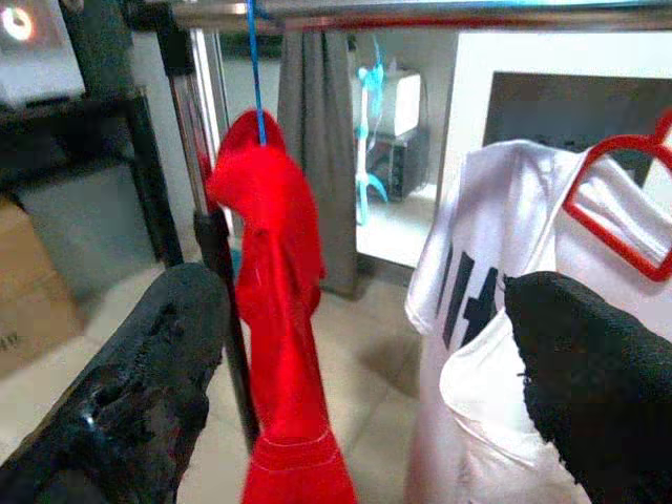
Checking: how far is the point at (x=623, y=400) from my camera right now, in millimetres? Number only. 67
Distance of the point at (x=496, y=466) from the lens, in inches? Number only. 11.9
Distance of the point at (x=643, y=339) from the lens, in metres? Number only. 0.068
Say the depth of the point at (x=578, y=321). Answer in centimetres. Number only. 7.9
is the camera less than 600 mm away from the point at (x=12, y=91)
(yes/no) no
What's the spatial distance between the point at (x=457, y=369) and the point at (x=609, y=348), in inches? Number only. 10.4
